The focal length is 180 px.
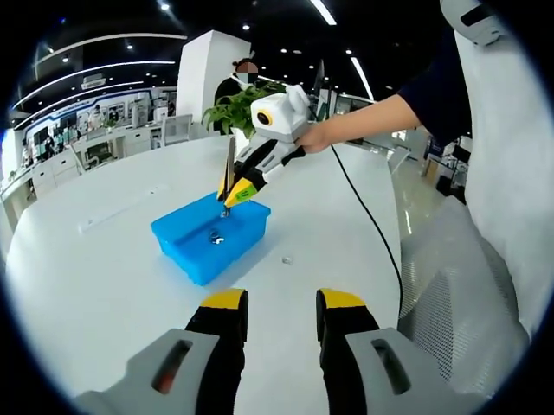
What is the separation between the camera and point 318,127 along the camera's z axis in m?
0.282

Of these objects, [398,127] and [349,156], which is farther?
[349,156]

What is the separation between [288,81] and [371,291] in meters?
5.742

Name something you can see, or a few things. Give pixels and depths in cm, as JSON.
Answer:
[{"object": "loose washer", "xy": [286, 258], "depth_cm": 28.2}, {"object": "plant", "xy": [232, 105], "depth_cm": 60.2}, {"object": "container", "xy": [195, 251], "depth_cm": 26.2}]

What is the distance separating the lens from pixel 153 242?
25.9cm

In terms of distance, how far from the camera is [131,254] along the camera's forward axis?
222mm

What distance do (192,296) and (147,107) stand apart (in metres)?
3.534

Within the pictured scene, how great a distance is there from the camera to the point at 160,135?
2041mm

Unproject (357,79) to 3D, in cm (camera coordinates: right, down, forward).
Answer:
(222.7, -369.5, 395.9)

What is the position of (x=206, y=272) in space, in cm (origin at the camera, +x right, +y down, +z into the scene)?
(-9.3, 8.1, 20.6)

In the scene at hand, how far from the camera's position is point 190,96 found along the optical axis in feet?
8.501

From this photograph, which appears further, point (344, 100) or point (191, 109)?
point (344, 100)

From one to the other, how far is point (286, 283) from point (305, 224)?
0.155 metres

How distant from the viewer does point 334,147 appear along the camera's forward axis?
1.323 metres

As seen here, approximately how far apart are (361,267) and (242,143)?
0.656m

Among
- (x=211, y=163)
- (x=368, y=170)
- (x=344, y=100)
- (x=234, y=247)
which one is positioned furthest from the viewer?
(x=344, y=100)

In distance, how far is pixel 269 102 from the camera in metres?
0.219

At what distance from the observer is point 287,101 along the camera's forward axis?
225 mm
